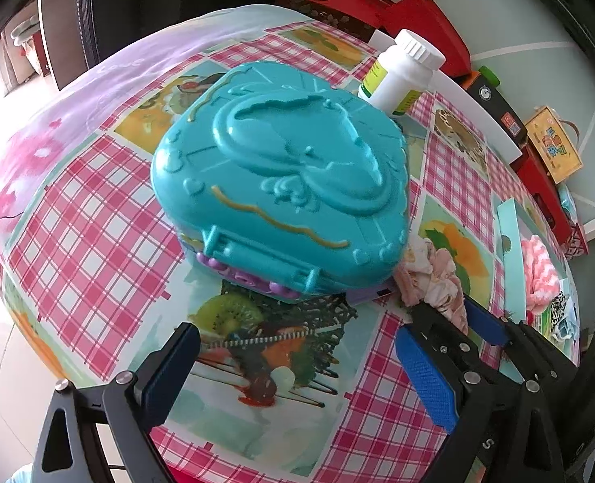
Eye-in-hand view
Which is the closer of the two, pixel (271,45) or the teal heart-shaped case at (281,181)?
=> The nearer one is the teal heart-shaped case at (281,181).
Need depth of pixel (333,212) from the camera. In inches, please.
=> The depth is 2.4 in.
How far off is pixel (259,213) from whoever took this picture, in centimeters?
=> I'd estimate 5.5 cm.
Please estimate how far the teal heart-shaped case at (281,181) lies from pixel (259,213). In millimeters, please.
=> Somewhere around 10 mm.
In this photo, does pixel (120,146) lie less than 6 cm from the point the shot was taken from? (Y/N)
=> N
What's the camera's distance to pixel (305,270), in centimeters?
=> 6.0 cm, roughly.
